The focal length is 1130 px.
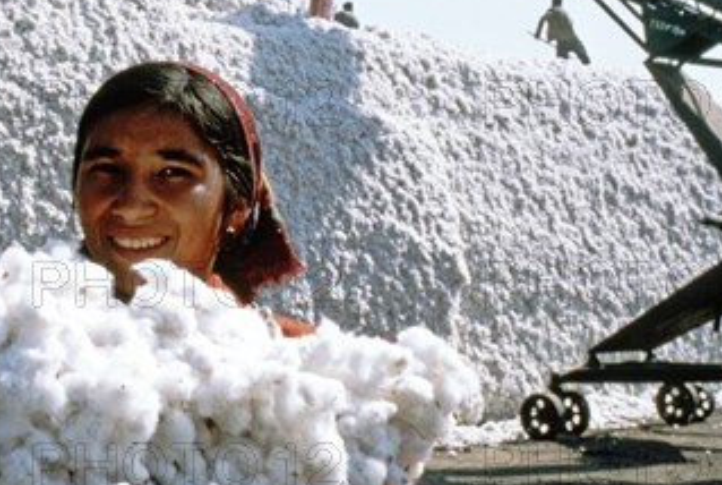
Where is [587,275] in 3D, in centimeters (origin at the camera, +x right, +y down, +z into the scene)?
(160, 23, 827)

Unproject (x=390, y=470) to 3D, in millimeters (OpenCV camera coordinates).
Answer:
(31, 248, 1267)

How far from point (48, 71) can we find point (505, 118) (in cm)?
381

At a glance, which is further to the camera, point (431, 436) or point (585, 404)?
point (585, 404)

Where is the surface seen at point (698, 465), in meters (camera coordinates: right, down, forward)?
(1.87, 1.23, 6.62)

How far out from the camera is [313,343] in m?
1.25

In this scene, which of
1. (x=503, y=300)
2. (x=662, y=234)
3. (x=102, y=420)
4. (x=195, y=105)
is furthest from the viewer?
(x=662, y=234)

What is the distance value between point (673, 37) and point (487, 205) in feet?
5.27

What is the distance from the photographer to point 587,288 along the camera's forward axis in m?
8.27

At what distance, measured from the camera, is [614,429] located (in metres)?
8.13

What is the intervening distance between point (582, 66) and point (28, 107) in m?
5.24

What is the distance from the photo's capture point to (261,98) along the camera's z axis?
6362mm

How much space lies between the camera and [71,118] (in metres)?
5.25

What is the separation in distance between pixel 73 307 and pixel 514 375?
6.58m

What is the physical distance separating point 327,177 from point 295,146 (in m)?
0.26

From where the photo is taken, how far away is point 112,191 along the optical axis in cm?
146

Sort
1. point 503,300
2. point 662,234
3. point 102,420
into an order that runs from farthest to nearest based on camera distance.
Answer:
point 662,234 > point 503,300 > point 102,420

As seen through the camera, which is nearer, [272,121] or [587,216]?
[272,121]

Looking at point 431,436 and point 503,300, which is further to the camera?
point 503,300

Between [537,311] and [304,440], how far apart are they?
22.2ft

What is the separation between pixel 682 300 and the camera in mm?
7144

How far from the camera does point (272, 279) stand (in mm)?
1701

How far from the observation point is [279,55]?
6.72 meters
